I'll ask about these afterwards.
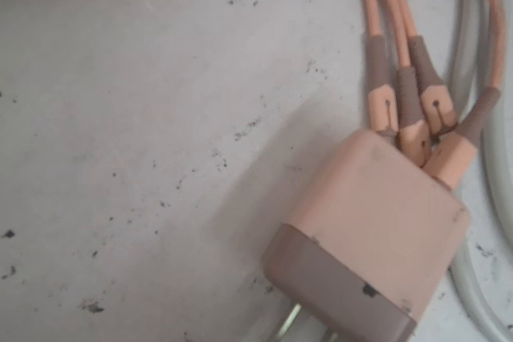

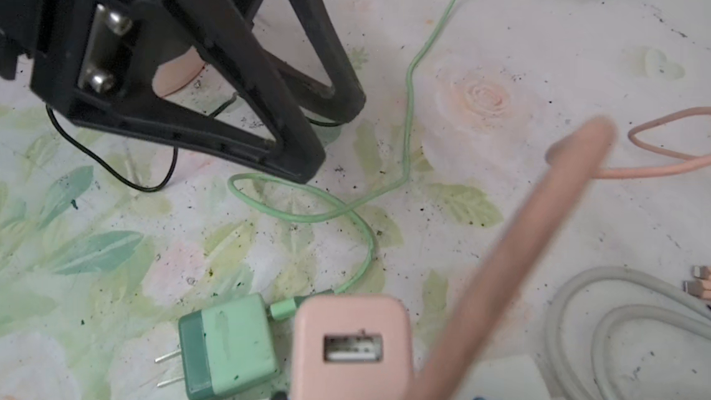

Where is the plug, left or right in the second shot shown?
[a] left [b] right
a
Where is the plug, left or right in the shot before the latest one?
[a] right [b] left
a
